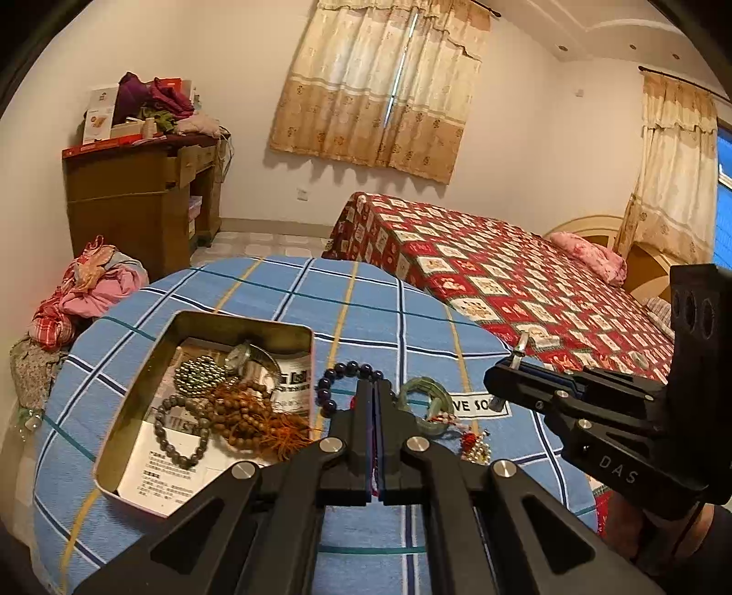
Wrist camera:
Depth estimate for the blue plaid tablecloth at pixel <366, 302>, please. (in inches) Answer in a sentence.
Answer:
In this image, the depth of the blue plaid tablecloth at pixel <366, 302> is roughly 16.0 in.
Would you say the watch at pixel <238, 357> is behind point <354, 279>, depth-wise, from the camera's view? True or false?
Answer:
false
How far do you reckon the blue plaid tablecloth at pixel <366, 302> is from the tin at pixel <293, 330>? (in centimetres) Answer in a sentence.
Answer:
The distance of the blue plaid tablecloth at pixel <366, 302> from the tin at pixel <293, 330> is about 15.6 cm.
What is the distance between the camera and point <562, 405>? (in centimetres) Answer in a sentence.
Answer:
The camera is separated from point <562, 405> by 10.7 cm.
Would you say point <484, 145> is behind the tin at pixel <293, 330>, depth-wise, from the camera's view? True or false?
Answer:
true
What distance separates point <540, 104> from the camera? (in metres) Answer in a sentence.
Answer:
The range from the camera to point <540, 104> is 1.795 m.
